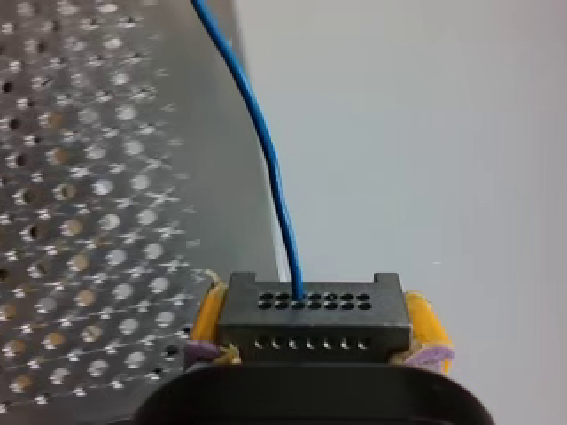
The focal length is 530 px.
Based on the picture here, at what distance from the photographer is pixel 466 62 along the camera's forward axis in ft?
1.229

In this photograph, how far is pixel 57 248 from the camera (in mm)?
299

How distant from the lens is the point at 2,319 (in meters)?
0.293

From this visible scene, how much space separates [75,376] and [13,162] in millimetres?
122

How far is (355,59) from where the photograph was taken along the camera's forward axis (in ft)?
1.156

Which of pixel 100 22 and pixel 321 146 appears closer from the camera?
pixel 100 22

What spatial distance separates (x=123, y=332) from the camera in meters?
0.306

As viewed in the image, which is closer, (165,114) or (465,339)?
(165,114)

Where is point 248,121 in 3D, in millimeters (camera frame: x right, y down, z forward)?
(-21, -55, 324)

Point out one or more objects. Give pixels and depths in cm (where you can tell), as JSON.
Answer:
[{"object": "perforated metal bench", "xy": [38, 177], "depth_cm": 30.0}, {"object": "black rectangular connector", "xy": [312, 319]}, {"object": "thin blue cable", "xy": [273, 167]}]

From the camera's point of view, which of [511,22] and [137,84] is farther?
[511,22]

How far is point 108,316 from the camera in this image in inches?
12.01

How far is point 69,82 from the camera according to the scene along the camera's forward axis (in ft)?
0.993

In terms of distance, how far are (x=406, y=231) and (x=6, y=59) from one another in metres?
0.259

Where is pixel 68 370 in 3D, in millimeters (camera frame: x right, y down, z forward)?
(-119, 88, 299)

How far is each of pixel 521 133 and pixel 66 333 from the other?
1.082 feet

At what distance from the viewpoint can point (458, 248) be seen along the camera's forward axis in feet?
1.216

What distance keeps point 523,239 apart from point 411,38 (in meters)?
0.165
